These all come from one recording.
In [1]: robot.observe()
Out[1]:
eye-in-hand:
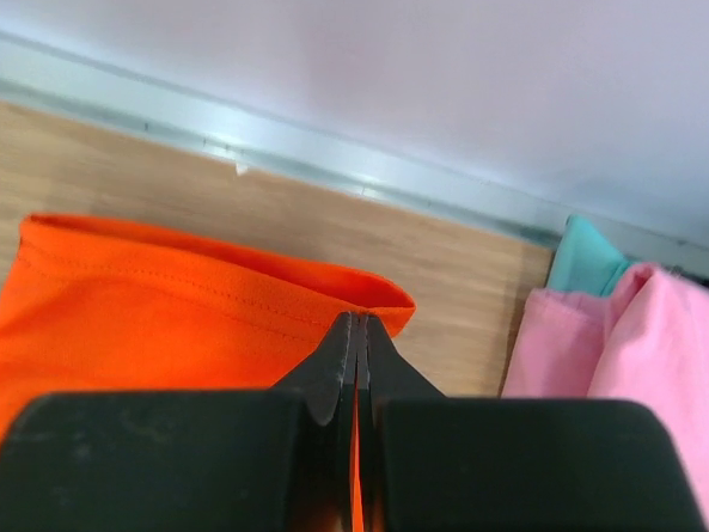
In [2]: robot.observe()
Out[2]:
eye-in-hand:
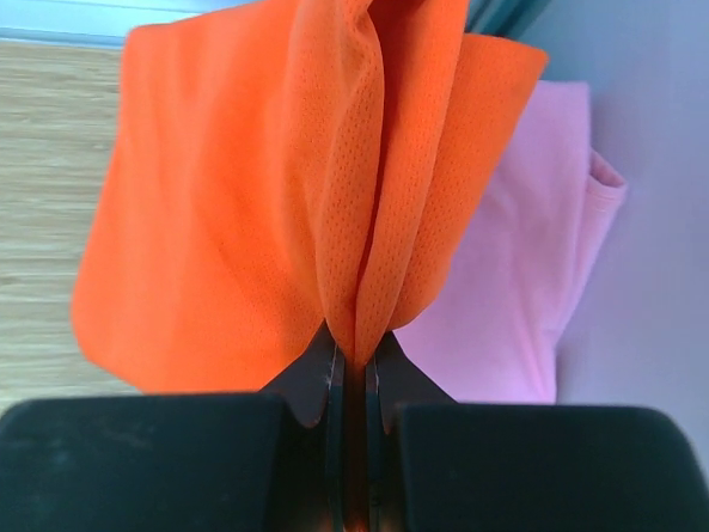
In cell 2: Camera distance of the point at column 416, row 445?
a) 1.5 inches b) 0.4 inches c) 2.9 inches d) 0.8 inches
a)

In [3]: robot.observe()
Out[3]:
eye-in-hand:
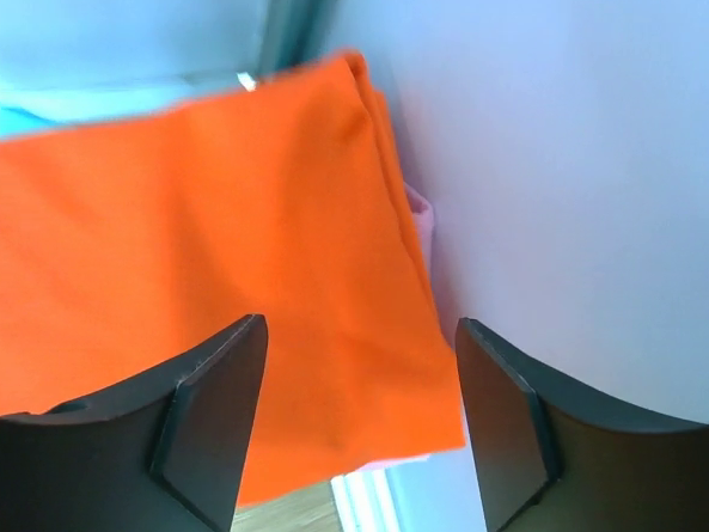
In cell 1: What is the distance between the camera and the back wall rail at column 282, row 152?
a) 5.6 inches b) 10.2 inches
b)

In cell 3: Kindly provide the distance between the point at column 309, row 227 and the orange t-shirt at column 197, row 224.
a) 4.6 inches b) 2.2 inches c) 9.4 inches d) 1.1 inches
b)

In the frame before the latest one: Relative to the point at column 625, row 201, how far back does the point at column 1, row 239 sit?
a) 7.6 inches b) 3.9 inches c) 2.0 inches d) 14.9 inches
b)

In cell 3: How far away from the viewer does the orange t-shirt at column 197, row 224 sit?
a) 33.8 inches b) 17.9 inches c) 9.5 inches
c)

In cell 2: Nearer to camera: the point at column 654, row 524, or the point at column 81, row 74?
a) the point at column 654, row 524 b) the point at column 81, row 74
a)

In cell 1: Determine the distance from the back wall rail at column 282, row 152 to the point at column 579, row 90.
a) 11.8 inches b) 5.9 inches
b)

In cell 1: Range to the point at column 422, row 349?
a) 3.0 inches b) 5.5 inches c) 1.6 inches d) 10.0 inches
d)

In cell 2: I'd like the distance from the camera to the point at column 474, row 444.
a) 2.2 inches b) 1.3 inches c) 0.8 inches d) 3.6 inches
b)

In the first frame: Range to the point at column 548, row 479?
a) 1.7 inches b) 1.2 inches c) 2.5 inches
b)

